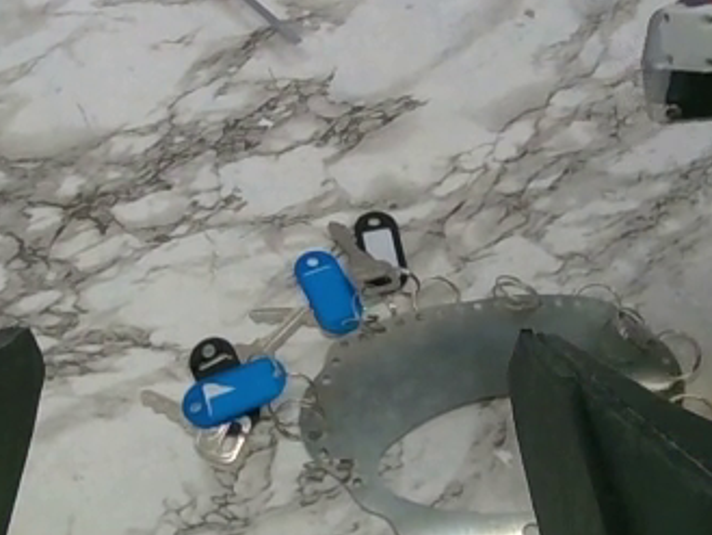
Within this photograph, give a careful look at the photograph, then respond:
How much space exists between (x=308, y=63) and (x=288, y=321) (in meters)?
0.176

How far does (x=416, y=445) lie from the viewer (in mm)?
375

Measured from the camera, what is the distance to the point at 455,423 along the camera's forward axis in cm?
38.2

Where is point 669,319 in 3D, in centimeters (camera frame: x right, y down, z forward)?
(15.0, 2.5, 41.4)

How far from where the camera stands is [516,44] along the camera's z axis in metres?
0.516

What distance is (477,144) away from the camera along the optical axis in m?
0.471

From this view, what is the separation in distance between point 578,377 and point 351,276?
0.301 meters

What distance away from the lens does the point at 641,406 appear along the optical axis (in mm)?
107

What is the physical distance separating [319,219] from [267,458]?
0.130m

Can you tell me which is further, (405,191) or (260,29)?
(260,29)

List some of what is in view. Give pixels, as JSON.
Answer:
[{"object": "keyring", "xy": [468, 533]}]

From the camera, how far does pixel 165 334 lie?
0.400 meters

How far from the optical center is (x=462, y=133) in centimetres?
47.5

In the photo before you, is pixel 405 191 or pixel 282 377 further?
pixel 405 191

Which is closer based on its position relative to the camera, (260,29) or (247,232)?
(247,232)

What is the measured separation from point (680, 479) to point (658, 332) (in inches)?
13.50

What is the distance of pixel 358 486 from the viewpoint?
1.195 ft

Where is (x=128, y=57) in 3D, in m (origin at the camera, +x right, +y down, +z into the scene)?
(-0.137, -0.126, 0.500)
